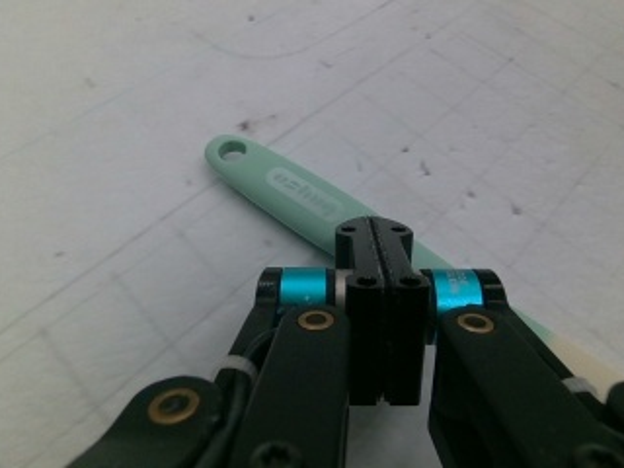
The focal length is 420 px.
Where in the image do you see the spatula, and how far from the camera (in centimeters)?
[307, 195], 10.7 centimeters

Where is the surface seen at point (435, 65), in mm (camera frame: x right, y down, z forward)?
(47, -64, 159)

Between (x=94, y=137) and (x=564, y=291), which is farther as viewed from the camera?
(x=94, y=137)

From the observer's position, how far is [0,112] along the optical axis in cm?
13.9

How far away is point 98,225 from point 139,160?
0.078 ft

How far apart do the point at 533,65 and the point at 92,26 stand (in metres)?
0.169

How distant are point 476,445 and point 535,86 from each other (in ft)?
0.461

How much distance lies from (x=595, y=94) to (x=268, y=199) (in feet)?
0.432

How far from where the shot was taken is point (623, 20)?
179 millimetres

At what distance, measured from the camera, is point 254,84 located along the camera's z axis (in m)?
0.149

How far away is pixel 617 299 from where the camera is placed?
0.371 ft

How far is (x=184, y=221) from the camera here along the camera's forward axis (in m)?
0.121

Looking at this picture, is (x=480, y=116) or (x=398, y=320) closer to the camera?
(x=398, y=320)

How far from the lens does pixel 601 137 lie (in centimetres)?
14.3

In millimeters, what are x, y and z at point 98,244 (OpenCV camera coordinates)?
(-57, 3, 116)

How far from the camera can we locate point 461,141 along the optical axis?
140mm

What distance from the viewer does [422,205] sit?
0.126 meters
